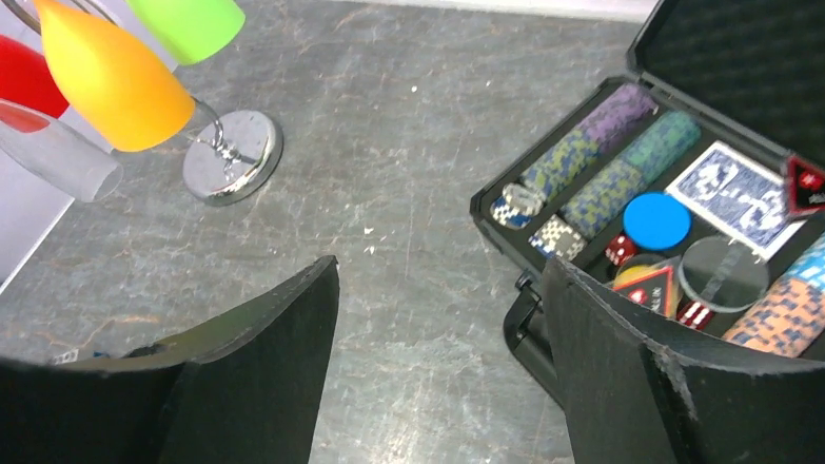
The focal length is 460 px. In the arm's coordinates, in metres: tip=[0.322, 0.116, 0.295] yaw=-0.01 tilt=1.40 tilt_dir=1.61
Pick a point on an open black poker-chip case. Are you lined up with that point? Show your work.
Open black poker-chip case: at (780, 53)
Spot straight below the gripper: (532, 388)
Error right in the picture ~ 0.233 m
Error up in the picture ~ 0.235 m
Picture right, in the arm's axes = (cos(yaw), sin(yaw)) = (cos(-0.01), sin(-0.01)) = (1.000, -0.010)
Picture up, in the arm's axes = (-sin(yaw), cos(yaw)) = (0.010, 1.000)
Move = error right * picture right + error up * picture up = 0.233 * (1.000, -0.010) + 0.235 * (0.010, 1.000) = (0.235, 0.233) m
Target = tip + move = (0.322, 0.116) + (0.235, 0.233) = (0.557, 0.349) m
Length of the move = sqrt(0.235**2 + 0.233**2) = 0.331 m
Lined up (within 0.02 m)? 0.331 >= 0.02, so no
